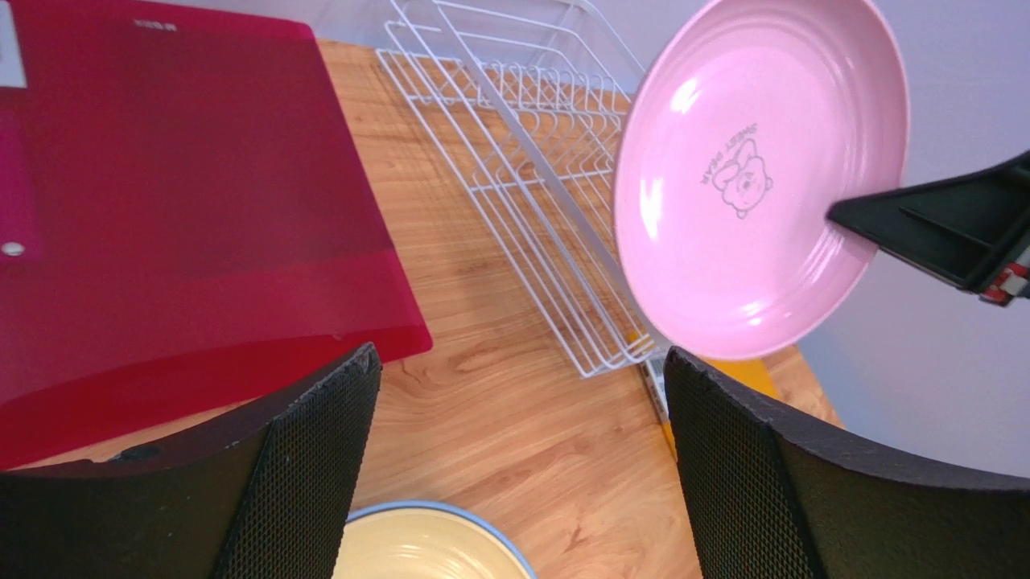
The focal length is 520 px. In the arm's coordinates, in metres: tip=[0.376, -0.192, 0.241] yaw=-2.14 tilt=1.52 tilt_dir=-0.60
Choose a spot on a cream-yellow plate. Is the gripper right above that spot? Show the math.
Cream-yellow plate: at (418, 556)
Where the gripper would land: (321, 518)
Gap right in the picture ≈ 0.054 m
Gap up in the picture ≈ -0.016 m
Picture right, in the arm's axes = (cos(yaw), sin(yaw)) = (cos(-2.14), sin(-2.14)) = (-0.539, -0.842)
Picture up, in the arm's axes = (-sin(yaw), cos(yaw)) = (0.842, -0.539)
Move = gap right × picture right + gap up × picture up = 0.054 × (-0.539, -0.842) + (-0.016) × (0.842, -0.539) = (-0.043, -0.037) m
New position = tip + move = (0.376, -0.192) + (-0.043, -0.037) = (0.333, -0.229) m
Length of the move = √((-0.043)² + (-0.037)²) = 0.057 m
Lined up (within 0.02 m)? 0.057 ≥ 0.02, so no
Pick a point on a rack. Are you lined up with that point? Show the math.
Rack: at (519, 181)
Where the gripper would land: (321, 518)
Gap right in the picture ≈ 0.119 m
Gap up in the picture ≈ 0.349 m
Picture right, in the arm's axes = (cos(yaw), sin(yaw)) = (cos(-2.14), sin(-2.14)) = (-0.539, -0.842)
Picture up, in the arm's axes = (-sin(yaw), cos(yaw)) = (0.842, -0.539)
Move = gap right × picture right + gap up × picture up = 0.119 × (-0.539, -0.842) + 0.349 × (0.842, -0.539) = (0.230, -0.288) m
New position = tip + move = (0.376, -0.192) + (0.230, -0.288) = (0.606, -0.480) m
Length of the move = √(0.230² + (-0.288)²) = 0.369 m
Lined up (within 0.02 m)? 0.369 ≥ 0.02, so no
